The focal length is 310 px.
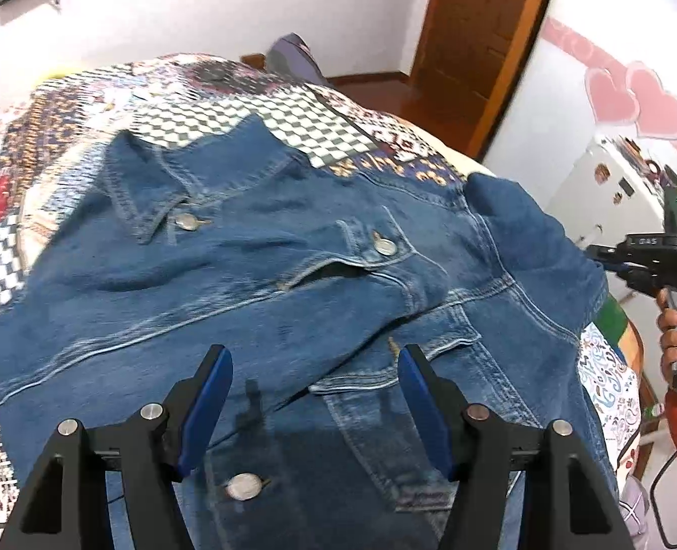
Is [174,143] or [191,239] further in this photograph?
[174,143]

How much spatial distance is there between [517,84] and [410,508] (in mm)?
1287

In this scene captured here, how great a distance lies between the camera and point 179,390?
78mm

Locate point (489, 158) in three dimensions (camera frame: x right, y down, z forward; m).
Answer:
(0.649, -0.488, 1.135)

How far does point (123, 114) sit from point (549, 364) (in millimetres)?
556

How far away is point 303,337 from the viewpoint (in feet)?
0.67

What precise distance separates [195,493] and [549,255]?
34.7 centimetres

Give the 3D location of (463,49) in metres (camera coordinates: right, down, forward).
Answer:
(0.781, -1.343, 1.376)

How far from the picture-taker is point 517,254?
0.839ft

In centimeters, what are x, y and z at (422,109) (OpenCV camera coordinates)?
(55.3, -105.2, 172.0)

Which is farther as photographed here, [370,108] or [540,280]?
[370,108]

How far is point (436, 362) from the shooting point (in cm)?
19.9

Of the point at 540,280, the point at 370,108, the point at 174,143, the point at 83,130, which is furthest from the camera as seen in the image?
the point at 370,108

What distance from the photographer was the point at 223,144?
10.61 inches

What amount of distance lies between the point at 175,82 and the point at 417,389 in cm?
60.9

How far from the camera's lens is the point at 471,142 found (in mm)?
1139

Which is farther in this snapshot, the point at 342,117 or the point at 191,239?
the point at 342,117

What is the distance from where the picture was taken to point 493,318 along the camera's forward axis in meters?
0.23

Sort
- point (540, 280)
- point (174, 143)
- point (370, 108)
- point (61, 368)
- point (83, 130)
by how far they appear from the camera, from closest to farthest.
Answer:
point (61, 368)
point (540, 280)
point (174, 143)
point (83, 130)
point (370, 108)

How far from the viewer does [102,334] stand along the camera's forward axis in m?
0.17

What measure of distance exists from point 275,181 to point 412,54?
6.944 ft

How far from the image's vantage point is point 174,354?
0.576ft

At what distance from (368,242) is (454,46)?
1.93 m
